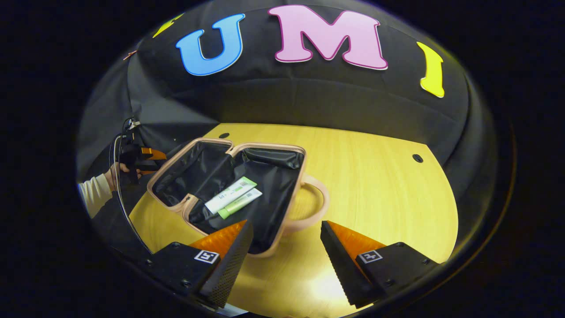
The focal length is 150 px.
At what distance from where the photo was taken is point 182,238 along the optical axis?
0.249 m

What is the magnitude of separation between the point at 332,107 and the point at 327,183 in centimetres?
32.0

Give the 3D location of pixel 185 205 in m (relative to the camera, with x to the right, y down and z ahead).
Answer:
(-0.211, 0.104, 0.241)

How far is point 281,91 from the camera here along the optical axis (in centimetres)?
46.0

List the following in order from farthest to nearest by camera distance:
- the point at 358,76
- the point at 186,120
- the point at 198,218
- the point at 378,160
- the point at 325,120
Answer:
1. the point at 186,120
2. the point at 325,120
3. the point at 378,160
4. the point at 358,76
5. the point at 198,218

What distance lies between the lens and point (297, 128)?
60.0 centimetres

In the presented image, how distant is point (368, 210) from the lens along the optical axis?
11.27 inches

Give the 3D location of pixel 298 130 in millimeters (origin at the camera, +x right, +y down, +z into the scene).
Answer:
(68, -160, 588)

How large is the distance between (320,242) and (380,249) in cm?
21.7

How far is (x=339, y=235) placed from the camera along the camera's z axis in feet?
0.353

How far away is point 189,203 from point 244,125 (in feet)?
1.692

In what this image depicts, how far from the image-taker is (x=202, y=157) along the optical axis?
0.435 metres

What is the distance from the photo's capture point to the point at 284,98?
0.486m

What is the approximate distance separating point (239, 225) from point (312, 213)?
212 mm

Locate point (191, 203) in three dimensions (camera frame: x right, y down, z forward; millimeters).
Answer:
(-202, 101, 254)

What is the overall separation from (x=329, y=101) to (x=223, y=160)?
0.423 meters

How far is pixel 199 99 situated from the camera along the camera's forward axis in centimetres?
53.2

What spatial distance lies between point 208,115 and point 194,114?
8.3cm

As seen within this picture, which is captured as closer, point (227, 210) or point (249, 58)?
point (227, 210)

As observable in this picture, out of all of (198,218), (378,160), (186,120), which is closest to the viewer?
(198,218)

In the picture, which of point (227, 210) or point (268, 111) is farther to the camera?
point (268, 111)

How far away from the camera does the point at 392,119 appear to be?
41.5 cm
